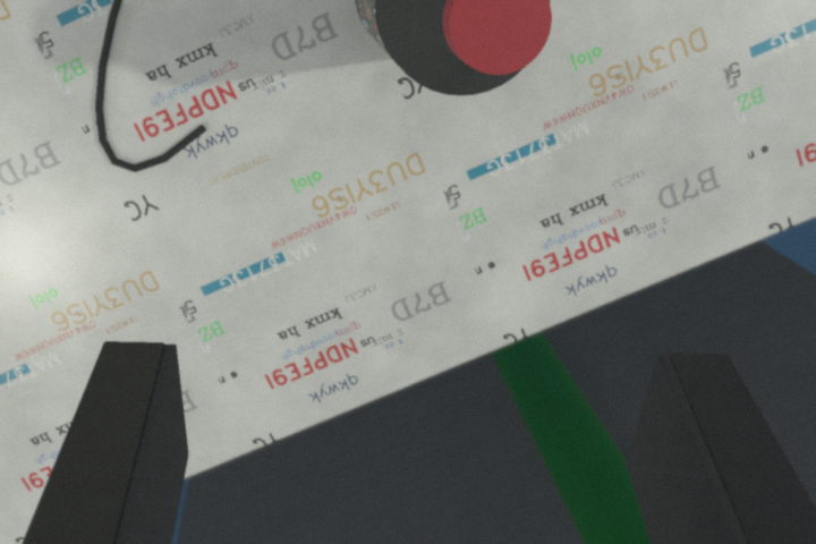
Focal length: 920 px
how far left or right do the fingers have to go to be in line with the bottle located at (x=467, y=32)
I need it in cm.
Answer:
right: 2.6 centimetres
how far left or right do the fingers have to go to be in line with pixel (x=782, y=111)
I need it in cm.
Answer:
right: 21.5 centimetres
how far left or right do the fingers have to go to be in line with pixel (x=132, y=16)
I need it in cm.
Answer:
left: 11.3 centimetres
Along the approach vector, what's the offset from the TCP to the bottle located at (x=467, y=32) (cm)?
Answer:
17.1 centimetres
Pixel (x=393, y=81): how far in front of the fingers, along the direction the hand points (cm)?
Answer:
34.1 centimetres
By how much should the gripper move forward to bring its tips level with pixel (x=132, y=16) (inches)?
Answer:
13.5 inches
